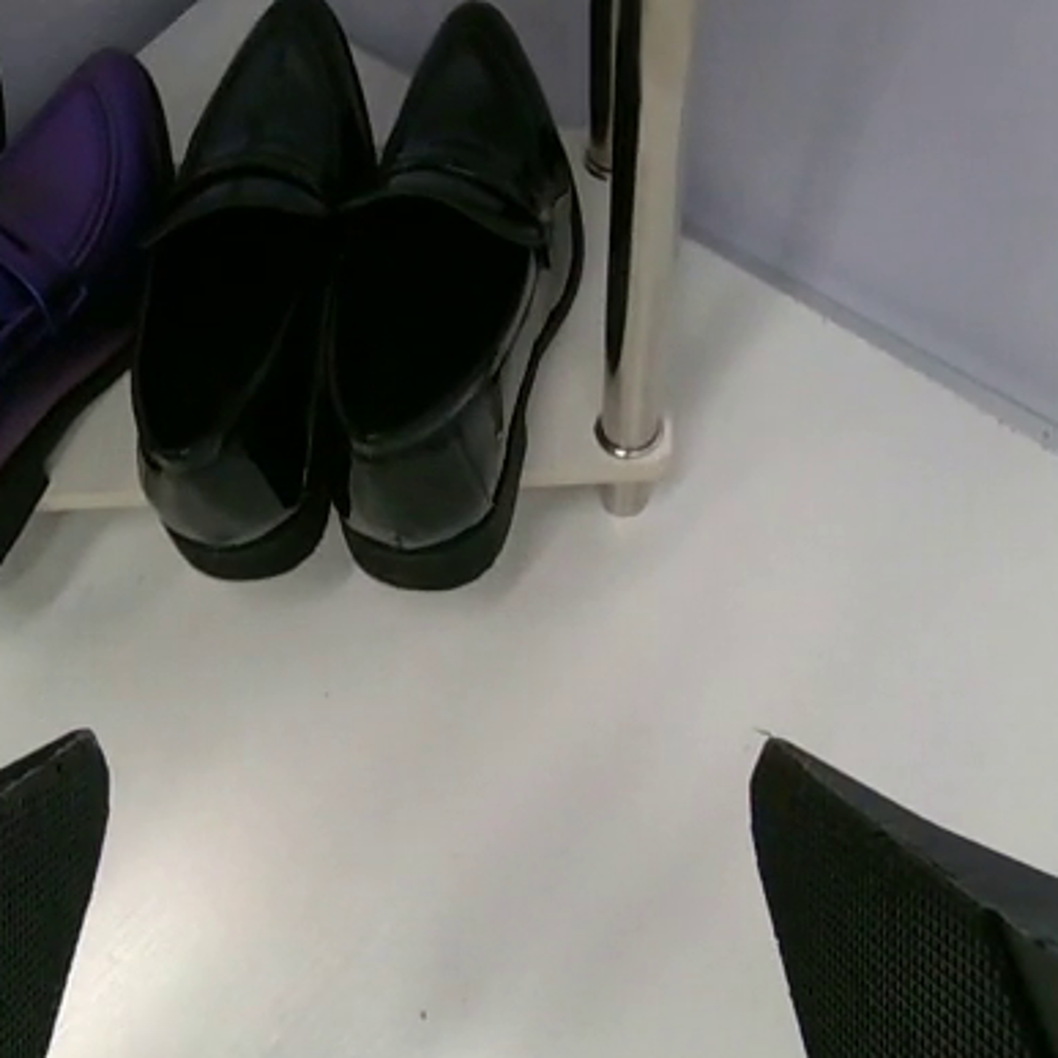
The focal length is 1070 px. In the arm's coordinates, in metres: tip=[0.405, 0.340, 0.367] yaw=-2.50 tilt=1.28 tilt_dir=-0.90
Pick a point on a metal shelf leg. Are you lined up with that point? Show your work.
Metal shelf leg: at (632, 45)
Going straight down, the gripper lands at: (525, 989)
Error right in the image ≈ 0.045 m
Error up in the image ≈ 0.214 m
Image right, in the arm's axes = (cos(yaw), sin(yaw)) = (cos(-2.50), sin(-2.50)) = (-0.801, -0.598)
Image up, in the arm's axes = (-sin(yaw), cos(yaw)) = (0.598, -0.801)
Move = error right × image right + error up × image up = 0.045 × (-0.801, -0.598) + 0.214 × (0.598, -0.801) = (0.092, -0.198) m
Target = tip + move = (0.405, 0.340) + (0.092, -0.198) = (0.497, 0.142) m
Distance to move = √(0.092² + (-0.198)²) = 0.218 m
Lined up (within 0.02 m)? 0.218 ≥ 0.02, so no
